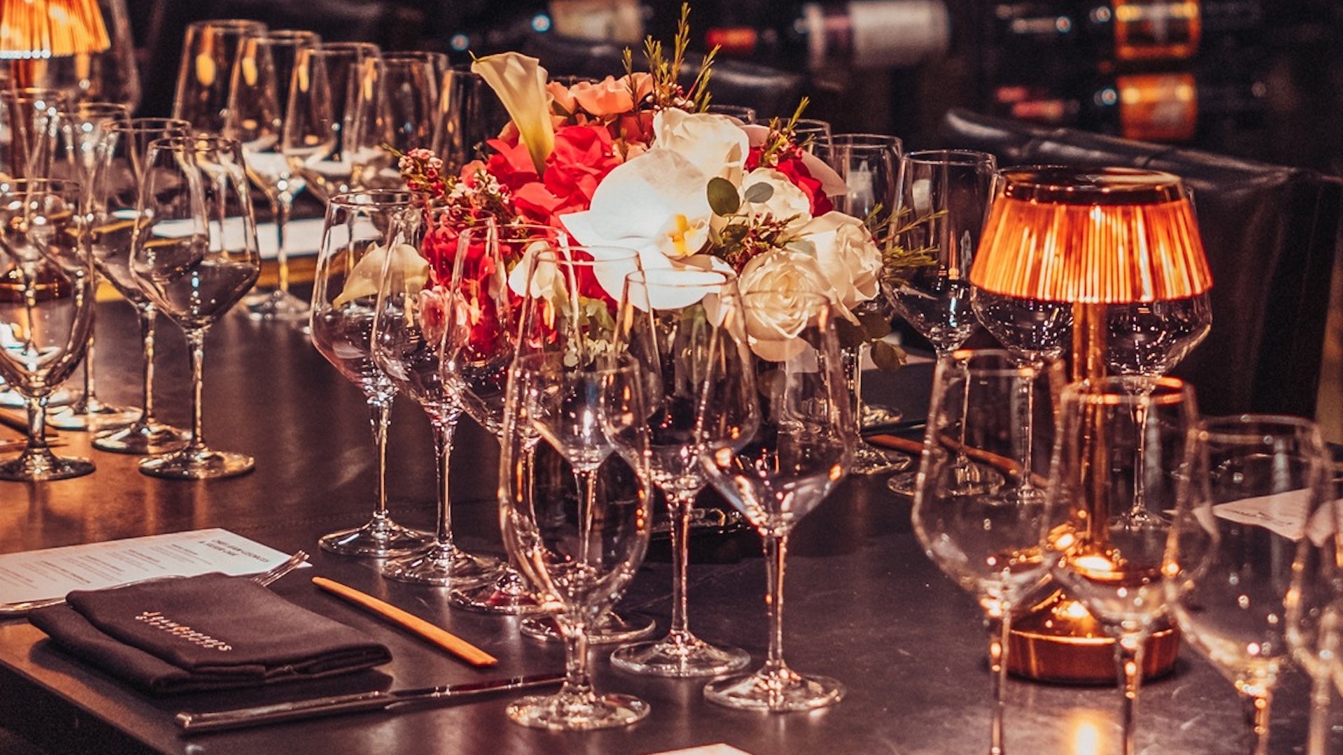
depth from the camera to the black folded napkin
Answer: ~1.71m.
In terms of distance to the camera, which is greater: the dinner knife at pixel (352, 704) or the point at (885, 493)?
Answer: The point at (885, 493).
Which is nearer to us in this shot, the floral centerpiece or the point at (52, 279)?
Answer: The floral centerpiece.
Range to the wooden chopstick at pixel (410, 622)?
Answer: ~1.77m.
